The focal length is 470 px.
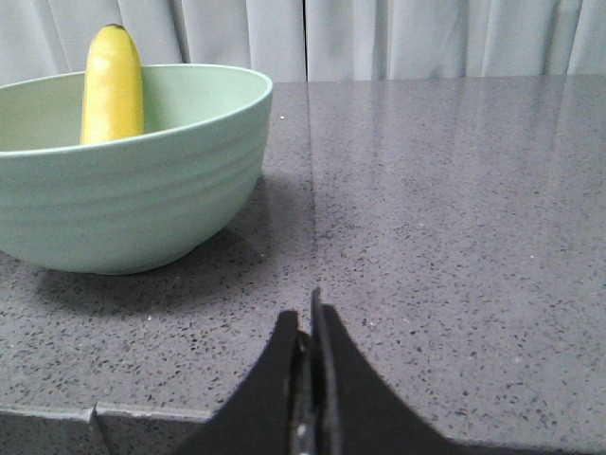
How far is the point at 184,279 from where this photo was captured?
27.8cm

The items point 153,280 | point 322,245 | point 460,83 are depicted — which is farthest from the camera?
point 460,83

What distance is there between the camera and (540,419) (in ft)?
0.599

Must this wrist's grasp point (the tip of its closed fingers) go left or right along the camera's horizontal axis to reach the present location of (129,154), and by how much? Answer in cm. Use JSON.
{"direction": "left", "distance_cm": 7.6}

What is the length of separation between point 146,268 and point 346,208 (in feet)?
0.494

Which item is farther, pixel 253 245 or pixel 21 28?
pixel 21 28

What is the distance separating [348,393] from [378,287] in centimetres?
18.8

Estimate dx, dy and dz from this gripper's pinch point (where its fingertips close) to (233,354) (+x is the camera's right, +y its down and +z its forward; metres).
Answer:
(-0.035, 0.033, 0.105)

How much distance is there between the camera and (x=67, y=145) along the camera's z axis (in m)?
0.350

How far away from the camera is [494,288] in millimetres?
255

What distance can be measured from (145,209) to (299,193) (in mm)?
171

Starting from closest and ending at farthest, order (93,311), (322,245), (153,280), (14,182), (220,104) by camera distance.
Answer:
(14,182)
(93,311)
(153,280)
(322,245)
(220,104)

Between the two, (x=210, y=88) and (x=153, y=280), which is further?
(x=210, y=88)

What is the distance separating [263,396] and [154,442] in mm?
151

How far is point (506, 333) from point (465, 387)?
0.043m

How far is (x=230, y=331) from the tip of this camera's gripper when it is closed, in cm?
12.8

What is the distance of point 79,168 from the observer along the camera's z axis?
19.7 cm

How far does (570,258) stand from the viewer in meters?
0.276

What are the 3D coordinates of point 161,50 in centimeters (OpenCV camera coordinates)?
(-22.2, -26.5, 75.1)

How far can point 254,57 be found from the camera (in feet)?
2.443

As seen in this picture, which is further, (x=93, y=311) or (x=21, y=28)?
(x=21, y=28)

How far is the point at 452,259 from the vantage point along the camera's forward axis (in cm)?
28.2

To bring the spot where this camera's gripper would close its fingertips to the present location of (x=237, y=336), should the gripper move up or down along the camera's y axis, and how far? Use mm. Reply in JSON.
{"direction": "down", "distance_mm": 27}

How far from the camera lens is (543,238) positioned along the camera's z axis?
0.298 metres

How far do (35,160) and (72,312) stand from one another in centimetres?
10.0

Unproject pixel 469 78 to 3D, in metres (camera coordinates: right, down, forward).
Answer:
(0.254, -0.208, 0.705)

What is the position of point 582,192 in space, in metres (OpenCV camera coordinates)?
(0.211, -0.018, 0.351)
